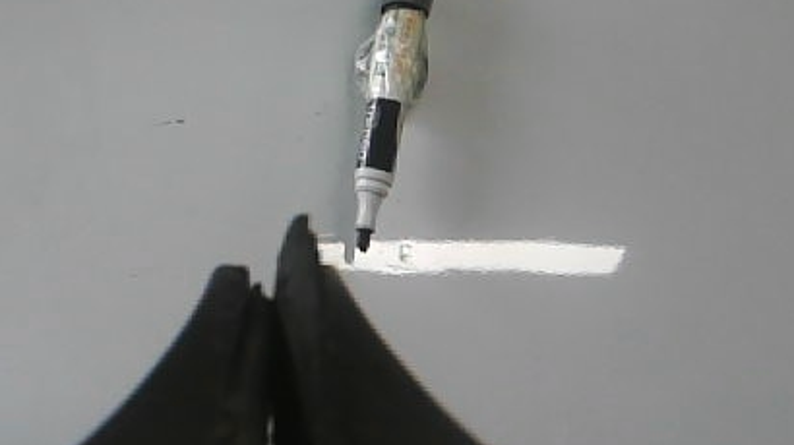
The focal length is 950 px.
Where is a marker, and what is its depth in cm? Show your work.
Pixel: (390, 78)
Opposite edges: (356, 82), (422, 88)
Size in the image = √((422 - 356)² + (88 - 82)²) = 66 px
Physical size ≈ 2.6 cm
Distance from the camera = focal length · physical size / size in the image = 950 · 2.6 / 66 = 37.4 cm
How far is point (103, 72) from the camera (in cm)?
38.9
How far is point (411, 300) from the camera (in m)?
0.373
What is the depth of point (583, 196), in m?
0.385
